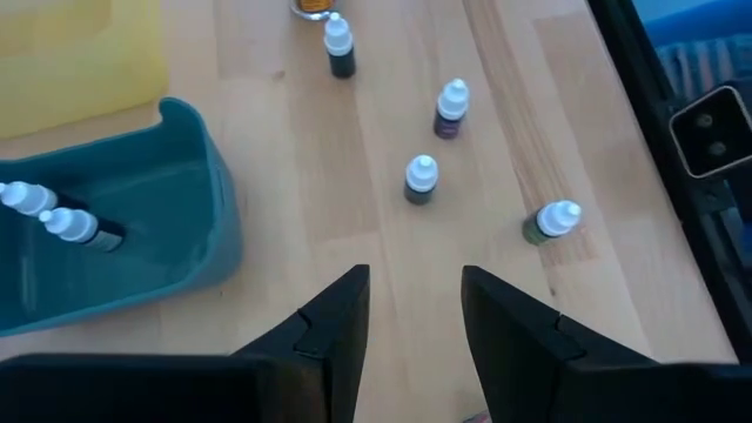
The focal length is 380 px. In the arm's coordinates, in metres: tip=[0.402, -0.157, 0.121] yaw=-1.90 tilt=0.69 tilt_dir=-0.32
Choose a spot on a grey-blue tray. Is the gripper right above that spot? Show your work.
Grey-blue tray: at (188, 212)
Going straight down, the gripper lands at: (399, 316)
Offset right in the image ≈ -0.135 m
Offset up in the image ≈ 0.065 m
Image right, in the arm's axes = (cos(yaw), sin(yaw)) = (cos(-1.90), sin(-1.90)) = (-0.323, -0.946)
Image up, in the arm's axes = (-sin(yaw), cos(yaw)) = (0.946, -0.323)
Move = offset right × image right + offset up × image up = -0.135 × (-0.323, -0.946) + 0.065 × (0.946, -0.323) = (0.105, 0.107) m
Target = tip + move = (0.402, -0.157) + (0.105, 0.107) = (0.507, -0.050) m
Distance to move = √(0.105² + 0.107²) = 0.150 m
Lined up (within 0.02 m)? 0.150 ≥ 0.02, so no
